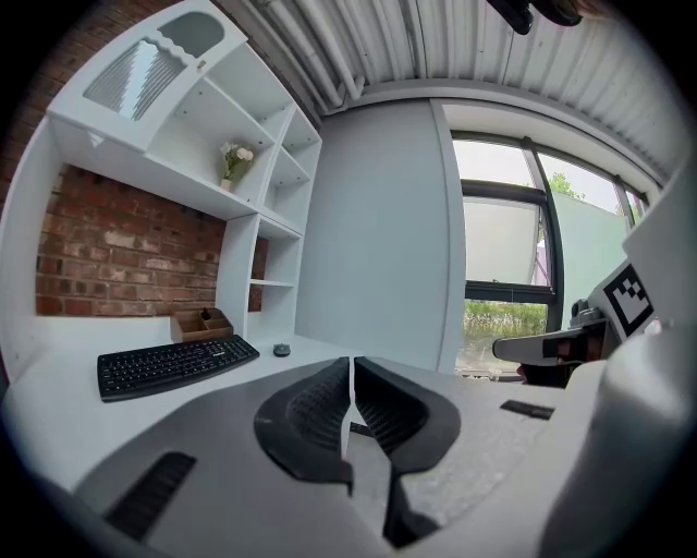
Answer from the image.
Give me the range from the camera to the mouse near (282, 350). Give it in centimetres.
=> About 52.3 centimetres.
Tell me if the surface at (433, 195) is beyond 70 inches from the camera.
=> No.
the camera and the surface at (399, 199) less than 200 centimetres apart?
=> Yes.
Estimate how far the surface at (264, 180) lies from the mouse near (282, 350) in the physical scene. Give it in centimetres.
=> ~63.7 centimetres
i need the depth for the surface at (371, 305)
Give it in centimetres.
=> About 97.7 centimetres from the camera.
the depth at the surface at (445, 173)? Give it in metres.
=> Approximately 0.895 metres.
